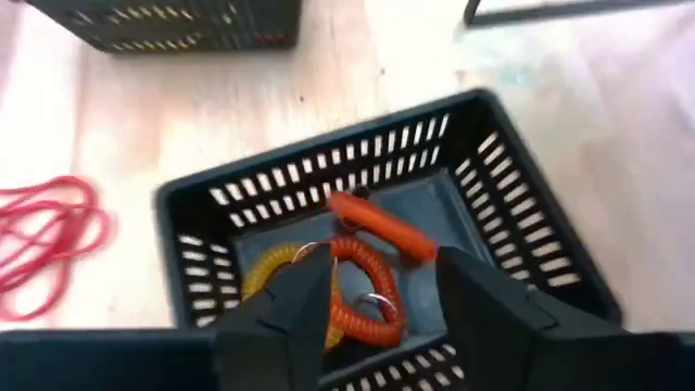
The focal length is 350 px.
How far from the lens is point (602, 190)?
205 mm

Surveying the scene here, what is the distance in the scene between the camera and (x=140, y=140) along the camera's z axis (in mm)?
207

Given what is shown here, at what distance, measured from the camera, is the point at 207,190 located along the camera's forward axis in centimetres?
14.8

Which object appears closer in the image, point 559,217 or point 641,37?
point 559,217

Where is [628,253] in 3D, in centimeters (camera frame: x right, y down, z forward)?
(15.4, 3.1, 19.2)

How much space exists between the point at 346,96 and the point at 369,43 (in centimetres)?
4.5

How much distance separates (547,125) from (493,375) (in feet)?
0.63

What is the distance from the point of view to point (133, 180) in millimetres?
199

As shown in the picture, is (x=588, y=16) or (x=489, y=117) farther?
(x=588, y=16)

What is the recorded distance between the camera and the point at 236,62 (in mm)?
229

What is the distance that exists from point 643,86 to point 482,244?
0.17m

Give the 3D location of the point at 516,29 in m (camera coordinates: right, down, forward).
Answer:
(0.117, -0.118, 0.245)

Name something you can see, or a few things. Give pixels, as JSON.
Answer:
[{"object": "yellow coil", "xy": [269, 269]}, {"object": "orange coil band", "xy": [377, 267]}]

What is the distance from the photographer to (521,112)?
22.2 cm

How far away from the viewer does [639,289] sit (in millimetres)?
185

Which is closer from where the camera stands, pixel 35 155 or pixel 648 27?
pixel 35 155

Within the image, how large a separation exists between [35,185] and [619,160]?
1.121 feet

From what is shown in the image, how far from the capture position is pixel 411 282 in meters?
0.18
